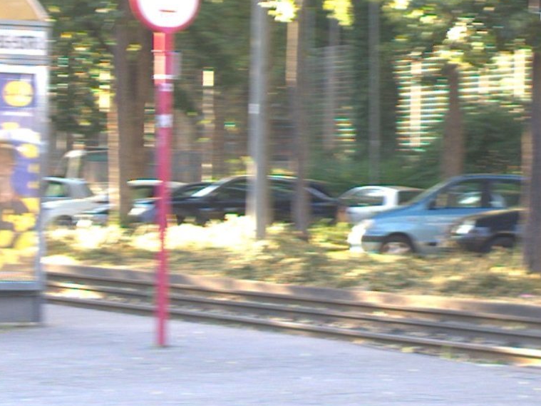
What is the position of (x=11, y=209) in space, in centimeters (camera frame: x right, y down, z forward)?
(-214, 5, 2021)

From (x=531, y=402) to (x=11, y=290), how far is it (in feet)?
20.1

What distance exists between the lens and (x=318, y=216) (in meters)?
35.1

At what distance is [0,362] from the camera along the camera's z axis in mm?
17435

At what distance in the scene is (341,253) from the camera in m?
33.7

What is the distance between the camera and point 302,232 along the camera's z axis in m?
34.9

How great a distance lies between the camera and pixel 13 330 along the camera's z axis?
20136 mm

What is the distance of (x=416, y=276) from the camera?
30.1 metres

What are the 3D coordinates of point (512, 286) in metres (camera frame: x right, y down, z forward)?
(2.89, 0.99, 29.30)

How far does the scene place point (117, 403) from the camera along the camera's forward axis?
594 inches

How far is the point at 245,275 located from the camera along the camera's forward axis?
32927mm

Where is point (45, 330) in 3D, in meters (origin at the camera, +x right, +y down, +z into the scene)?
(-1.86, 1.04, 20.13)

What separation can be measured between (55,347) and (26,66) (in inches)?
113

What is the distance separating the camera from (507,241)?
34950 millimetres
